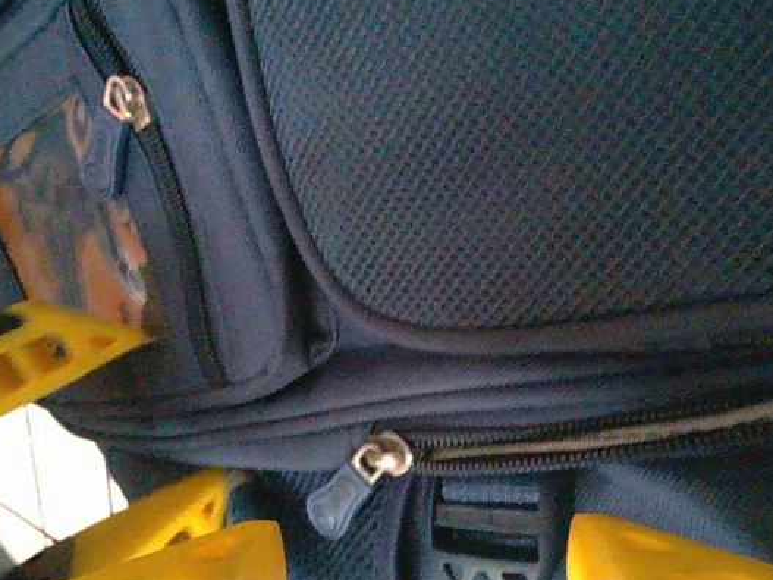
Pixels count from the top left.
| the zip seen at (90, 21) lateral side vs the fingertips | left |
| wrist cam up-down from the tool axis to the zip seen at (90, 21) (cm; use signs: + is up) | +7.9 |
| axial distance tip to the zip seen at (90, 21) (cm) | 10.2 |
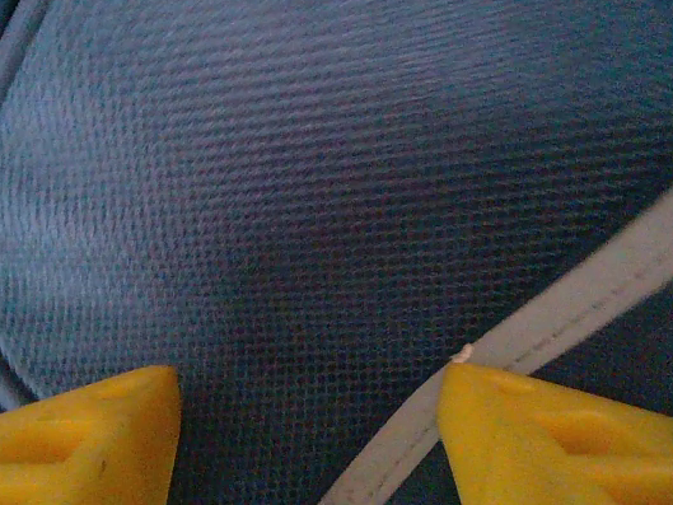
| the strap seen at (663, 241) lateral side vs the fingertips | right |
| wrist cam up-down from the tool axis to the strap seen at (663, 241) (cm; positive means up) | +3.1 |
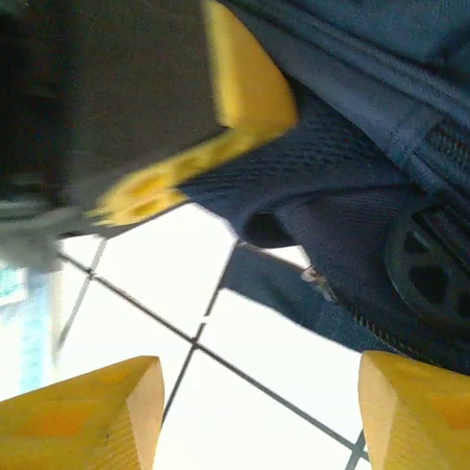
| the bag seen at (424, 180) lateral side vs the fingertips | right |
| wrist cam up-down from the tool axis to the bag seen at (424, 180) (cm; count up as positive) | +3.3 |
